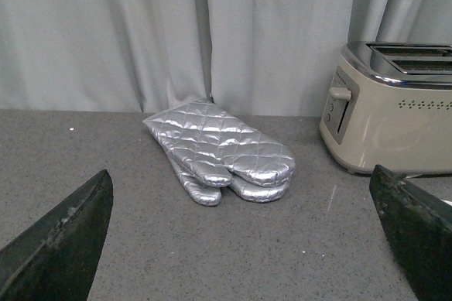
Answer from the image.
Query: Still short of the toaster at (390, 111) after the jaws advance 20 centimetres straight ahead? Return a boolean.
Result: true
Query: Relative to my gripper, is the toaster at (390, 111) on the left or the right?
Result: From what I can see, right.
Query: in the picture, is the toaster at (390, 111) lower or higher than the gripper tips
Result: In the picture, the toaster at (390, 111) appears higher than the gripper tips.
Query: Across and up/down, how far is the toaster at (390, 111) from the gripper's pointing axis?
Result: Shift 25.1 centimetres to the right and 14.3 centimetres down.
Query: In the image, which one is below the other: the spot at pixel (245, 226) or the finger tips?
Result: The spot at pixel (245, 226) appears below the finger tips in the image.
